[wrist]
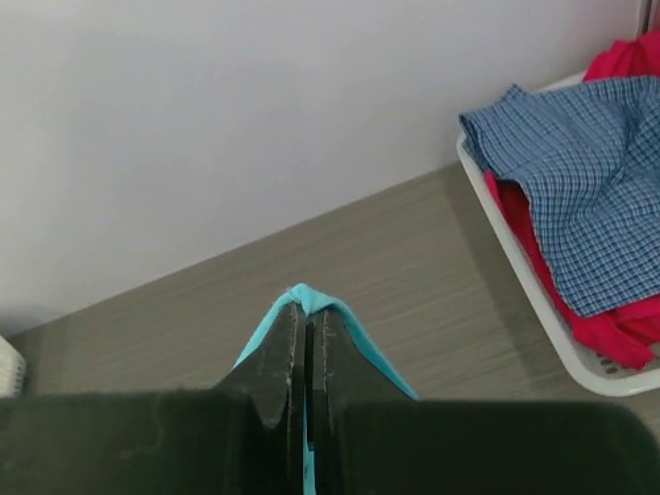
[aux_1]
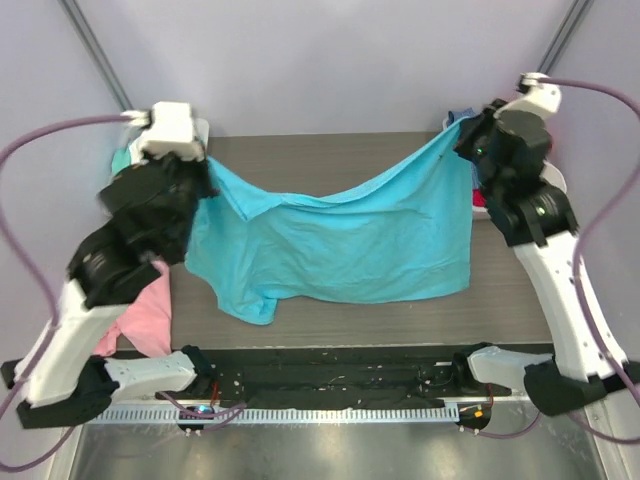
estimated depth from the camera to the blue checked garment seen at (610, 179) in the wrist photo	507 millimeters.
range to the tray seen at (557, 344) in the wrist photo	450 millimeters.
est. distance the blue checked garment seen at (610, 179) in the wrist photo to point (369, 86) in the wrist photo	276 millimeters.
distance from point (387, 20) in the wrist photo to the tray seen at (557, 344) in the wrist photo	362 millimeters.
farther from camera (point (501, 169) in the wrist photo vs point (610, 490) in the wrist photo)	Point (501, 169) in the wrist photo.
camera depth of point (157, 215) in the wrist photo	706 millimeters.
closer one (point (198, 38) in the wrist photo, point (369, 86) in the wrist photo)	Point (198, 38) in the wrist photo.
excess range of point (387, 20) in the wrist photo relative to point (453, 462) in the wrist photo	511 millimeters.
